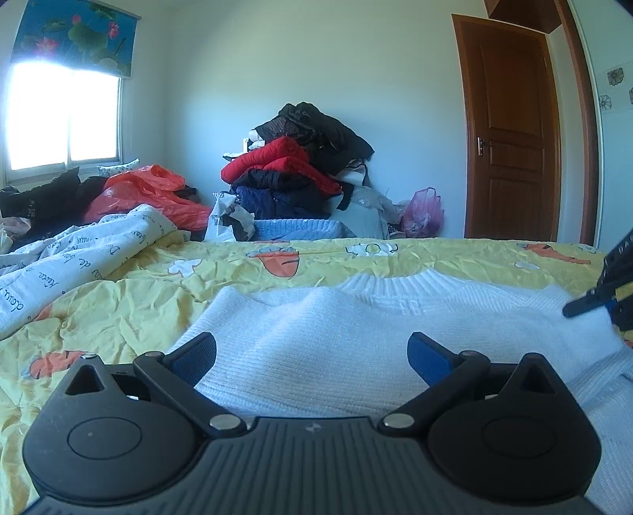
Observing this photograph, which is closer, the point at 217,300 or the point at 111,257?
the point at 217,300

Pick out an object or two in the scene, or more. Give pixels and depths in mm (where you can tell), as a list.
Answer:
- lotus-print blind (74, 37)
- white knit sweater (336, 337): 240 mm
- bright window (64, 118)
- yellow carrot-print bedspread (130, 294): 335 mm
- brown wooden door (509, 130): 1718 mm

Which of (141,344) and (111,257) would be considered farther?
(111,257)

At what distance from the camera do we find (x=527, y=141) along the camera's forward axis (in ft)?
5.56

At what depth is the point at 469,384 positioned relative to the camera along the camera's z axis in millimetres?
73

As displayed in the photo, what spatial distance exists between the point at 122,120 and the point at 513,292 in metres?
2.68

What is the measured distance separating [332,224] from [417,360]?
2.217ft

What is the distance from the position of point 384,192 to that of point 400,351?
2043 mm

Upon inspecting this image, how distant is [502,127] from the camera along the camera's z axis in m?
1.73

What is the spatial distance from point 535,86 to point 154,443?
2.78 meters

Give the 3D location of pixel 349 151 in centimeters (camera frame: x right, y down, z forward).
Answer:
(25.4, -77.5, 190.5)

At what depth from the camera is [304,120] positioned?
5.426ft

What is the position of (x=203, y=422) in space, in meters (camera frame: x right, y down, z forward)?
(-0.026, 0.037, 0.059)

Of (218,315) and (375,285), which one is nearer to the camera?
(218,315)

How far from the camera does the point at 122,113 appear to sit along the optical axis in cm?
183.4

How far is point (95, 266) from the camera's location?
0.37 m

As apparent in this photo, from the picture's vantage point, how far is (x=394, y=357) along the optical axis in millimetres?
212

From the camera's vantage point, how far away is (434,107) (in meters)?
1.85
